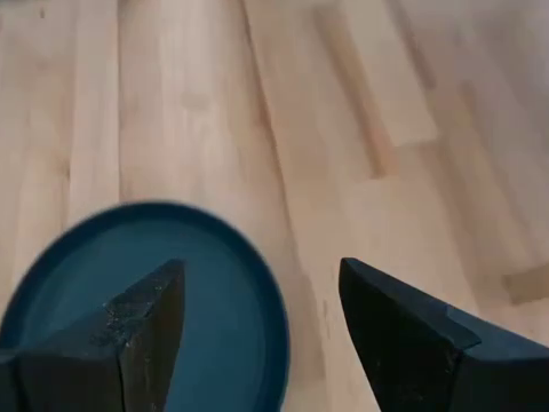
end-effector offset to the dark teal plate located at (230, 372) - Left 0.011m, down 0.130m and forward 0.095m
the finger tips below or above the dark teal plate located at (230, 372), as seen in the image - Above
